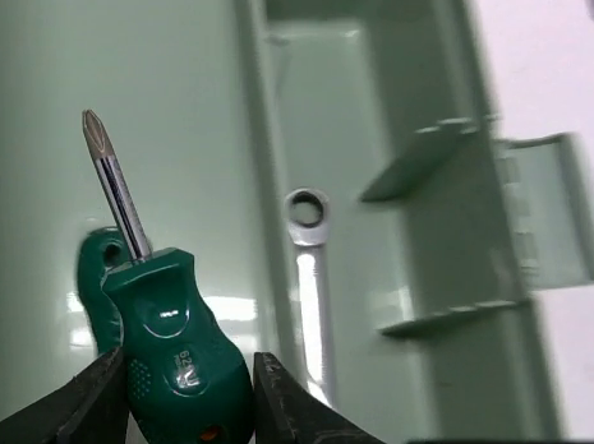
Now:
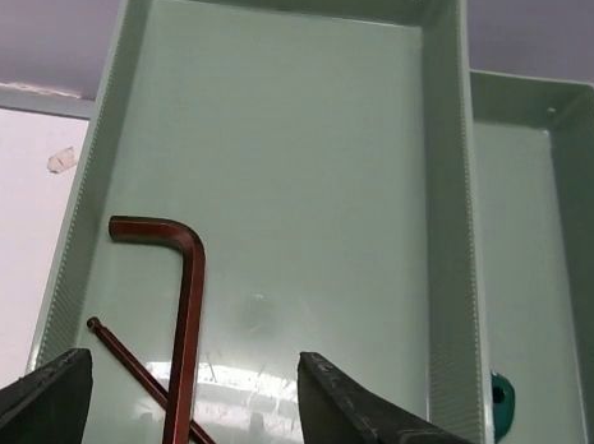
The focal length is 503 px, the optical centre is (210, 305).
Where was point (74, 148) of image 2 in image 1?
out of view
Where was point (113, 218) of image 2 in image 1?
out of view
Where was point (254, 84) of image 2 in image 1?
out of view
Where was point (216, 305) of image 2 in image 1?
out of view
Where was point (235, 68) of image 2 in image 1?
out of view
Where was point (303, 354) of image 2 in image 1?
on the gripper
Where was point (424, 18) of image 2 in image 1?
out of view
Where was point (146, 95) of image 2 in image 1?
out of view
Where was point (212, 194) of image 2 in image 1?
out of view
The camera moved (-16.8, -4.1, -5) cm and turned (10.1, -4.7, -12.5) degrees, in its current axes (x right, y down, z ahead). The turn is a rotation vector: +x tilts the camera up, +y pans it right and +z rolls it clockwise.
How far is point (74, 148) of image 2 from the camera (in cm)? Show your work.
In image 1: out of view, so can't triangulate
Estimated depth ≈ 48.3 cm
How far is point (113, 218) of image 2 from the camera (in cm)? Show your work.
In image 1: out of view, so can't triangulate
Estimated depth ≈ 23.6 cm
